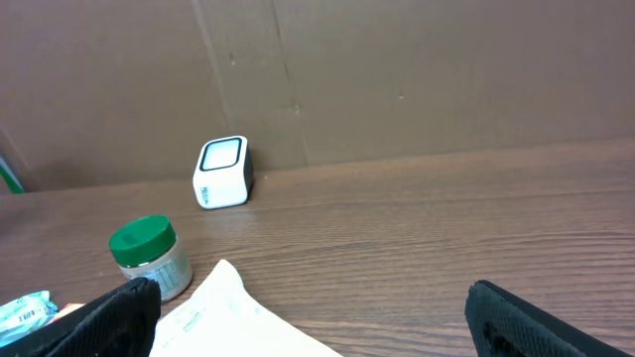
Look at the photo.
Query: Which way and how far, horizontally and vertically, to line the fingers up with the teal packet at (x=30, y=311), in inches? A rough figure will do.
Result: I'd say 13 inches left and 9 inches down.
Query: Please tell me the depth of the teal packet at (x=30, y=311) as seen from the camera. Answer in inches. A rough figure will do.
Result: The camera is 14 inches from the teal packet at (x=30, y=311).
